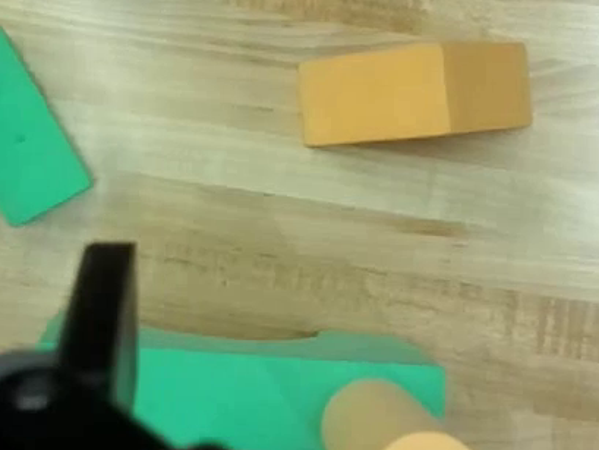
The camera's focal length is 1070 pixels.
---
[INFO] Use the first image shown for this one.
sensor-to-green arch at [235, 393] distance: 39.5 cm
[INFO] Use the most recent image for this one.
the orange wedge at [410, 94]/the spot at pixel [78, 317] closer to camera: the spot at pixel [78, 317]
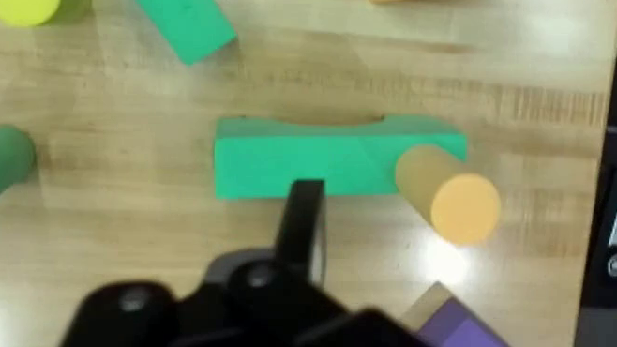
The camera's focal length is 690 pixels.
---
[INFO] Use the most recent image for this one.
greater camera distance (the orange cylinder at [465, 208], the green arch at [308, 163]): the green arch
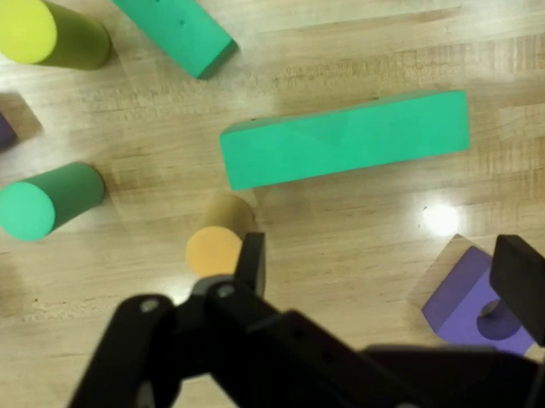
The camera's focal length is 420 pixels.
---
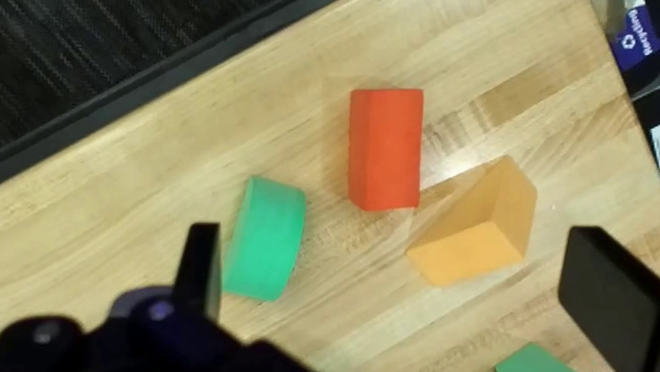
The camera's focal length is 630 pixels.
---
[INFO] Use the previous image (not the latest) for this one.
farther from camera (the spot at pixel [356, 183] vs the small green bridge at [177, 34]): the spot at pixel [356, 183]
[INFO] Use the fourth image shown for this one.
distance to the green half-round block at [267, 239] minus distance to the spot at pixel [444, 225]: -5.9 cm
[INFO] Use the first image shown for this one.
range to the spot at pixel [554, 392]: 49.2 cm
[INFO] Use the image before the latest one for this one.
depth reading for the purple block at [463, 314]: 31.9 cm
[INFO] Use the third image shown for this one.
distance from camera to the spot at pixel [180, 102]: 32.4 cm
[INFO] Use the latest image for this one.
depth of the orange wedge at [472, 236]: 41.5 cm
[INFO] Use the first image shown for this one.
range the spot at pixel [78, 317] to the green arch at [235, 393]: 26.8 cm
